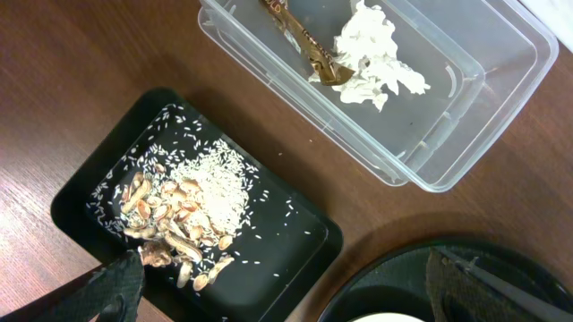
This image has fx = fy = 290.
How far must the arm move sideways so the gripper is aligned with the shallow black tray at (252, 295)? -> Close to 0.042m left.
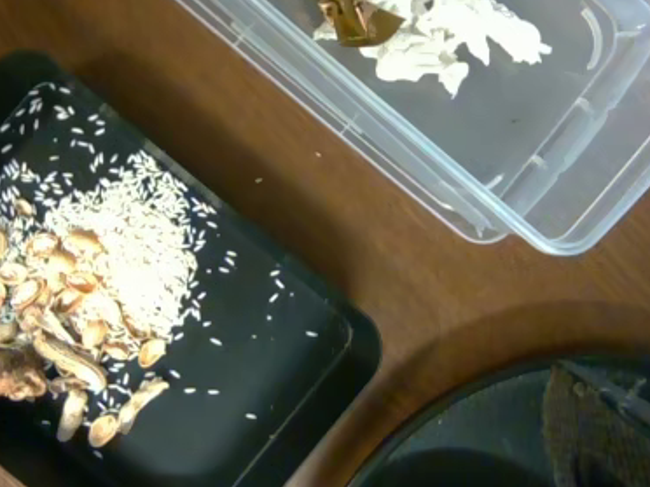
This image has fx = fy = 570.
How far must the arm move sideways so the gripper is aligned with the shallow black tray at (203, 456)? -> Close to 0.042m left.
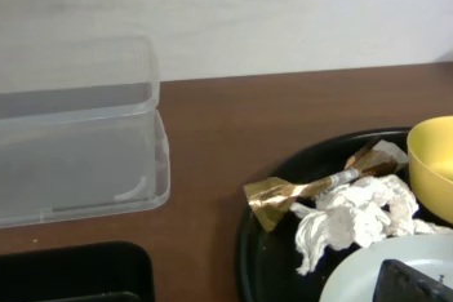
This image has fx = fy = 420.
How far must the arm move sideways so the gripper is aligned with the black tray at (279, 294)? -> Close to 0.072m right.
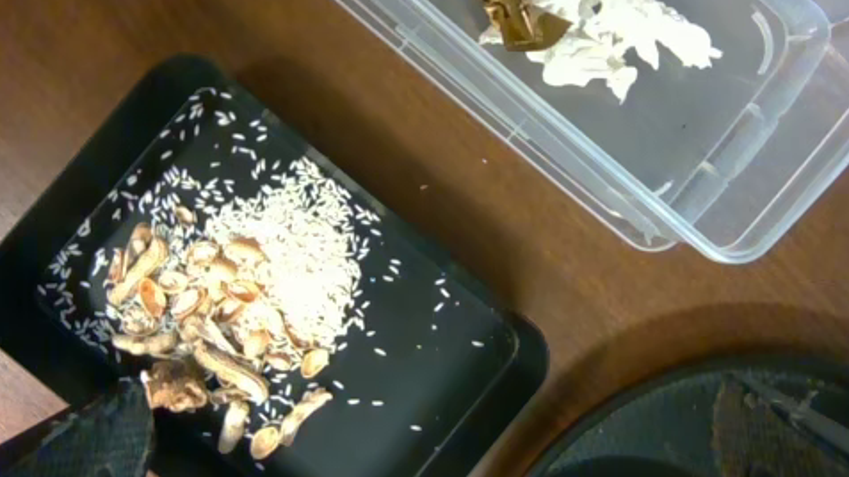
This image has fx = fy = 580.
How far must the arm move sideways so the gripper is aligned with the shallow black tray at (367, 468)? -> Close to 0.042m left.
